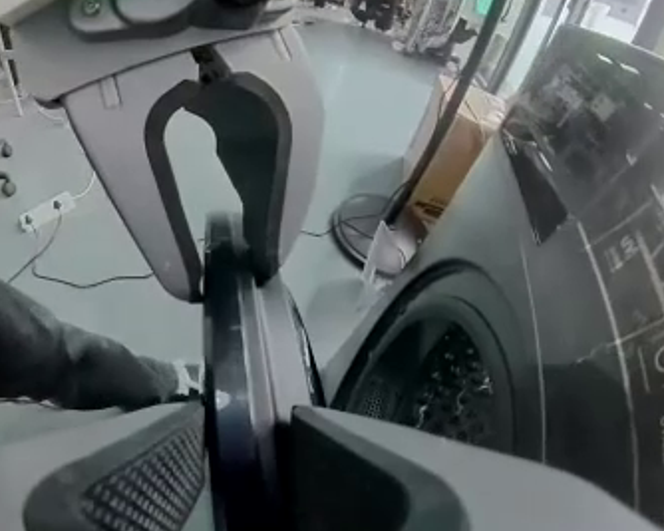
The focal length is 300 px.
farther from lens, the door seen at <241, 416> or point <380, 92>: Point <380, 92>
